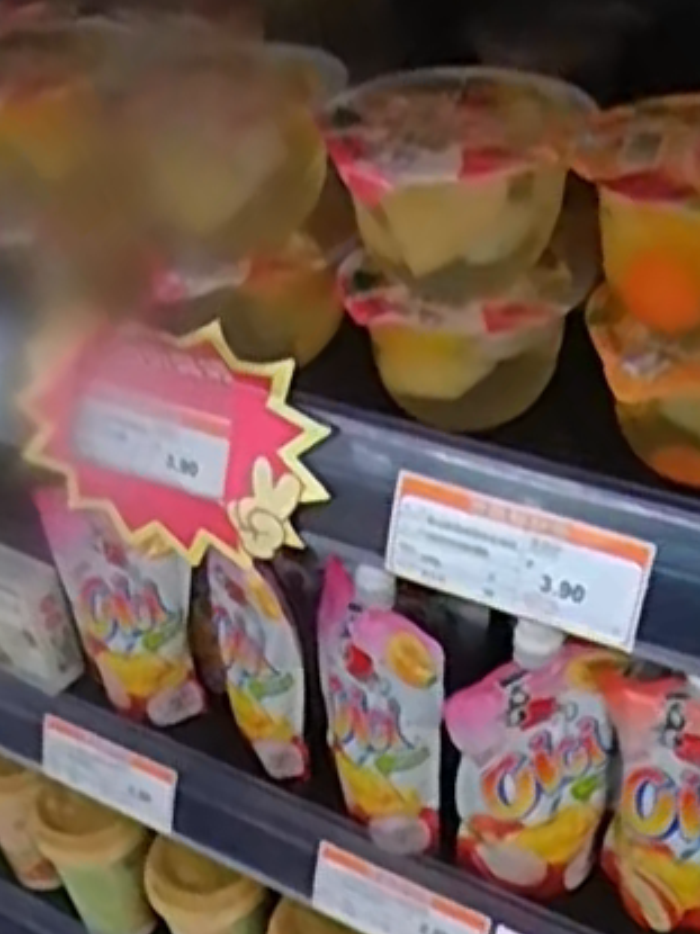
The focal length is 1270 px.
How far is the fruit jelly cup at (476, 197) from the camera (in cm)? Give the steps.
Opposite edges: (325, 110), (596, 110)
Actual size ≈ 9.2 cm
Size in the image = 596 - 325 = 271 px
Distance from the camera = focal length · actual size / size in the image = 1270 · 9.2 / 271 = 43.1 cm
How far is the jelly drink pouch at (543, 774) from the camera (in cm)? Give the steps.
Opposite edges: (540, 624), (513, 890)
Actual size ≈ 11.9 cm
Size in the image = √((540 - 513)² + (890 - 624)²) = 267 px
Distance from the camera = focal length · actual size / size in the image = 1270 · 11.9 / 267 = 56.6 cm
